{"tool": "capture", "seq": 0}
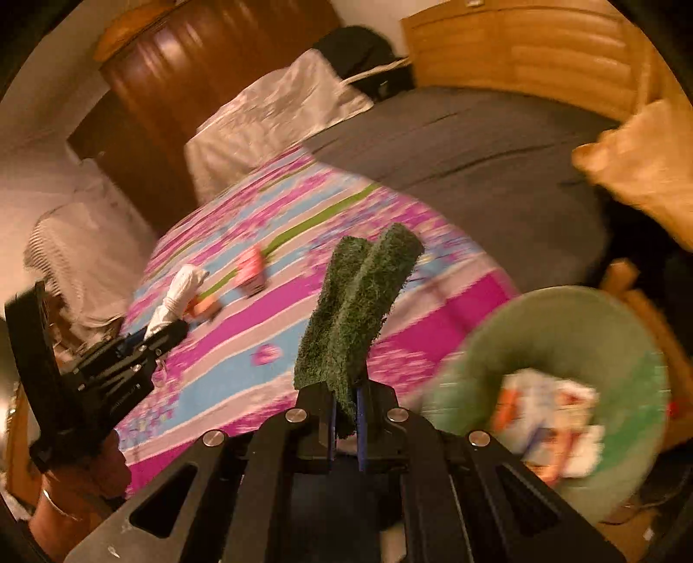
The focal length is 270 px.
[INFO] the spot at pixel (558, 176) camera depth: 376 millimetres.
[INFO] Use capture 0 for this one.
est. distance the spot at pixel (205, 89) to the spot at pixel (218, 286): 2050 millimetres.
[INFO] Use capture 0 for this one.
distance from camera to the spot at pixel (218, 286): 612 millimetres.
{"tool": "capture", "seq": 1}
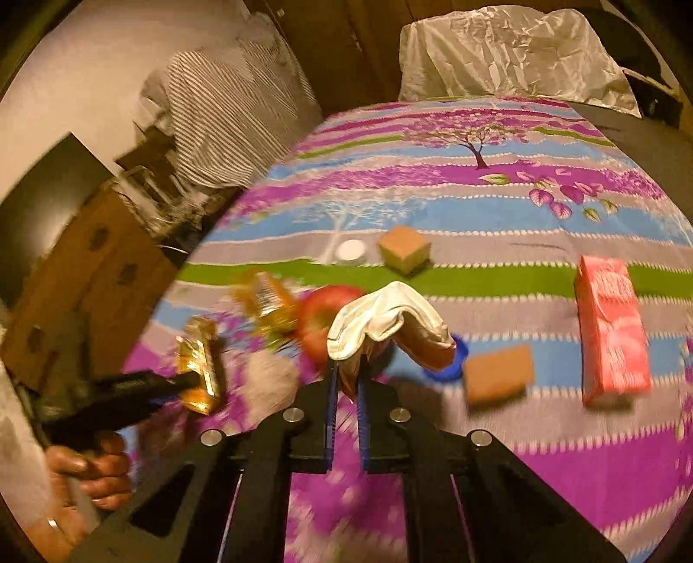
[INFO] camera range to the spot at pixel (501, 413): 155 millimetres.
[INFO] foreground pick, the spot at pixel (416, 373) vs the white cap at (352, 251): The spot at pixel (416, 373).
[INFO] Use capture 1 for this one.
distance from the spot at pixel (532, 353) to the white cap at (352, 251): 228 millimetres.
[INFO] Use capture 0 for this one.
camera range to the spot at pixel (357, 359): 102 millimetres.
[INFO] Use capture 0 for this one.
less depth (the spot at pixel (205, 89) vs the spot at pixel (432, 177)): The spot at pixel (432, 177).
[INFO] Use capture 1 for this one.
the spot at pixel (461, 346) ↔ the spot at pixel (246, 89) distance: 1764 millimetres.
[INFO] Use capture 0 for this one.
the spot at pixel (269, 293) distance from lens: 498 millimetres.
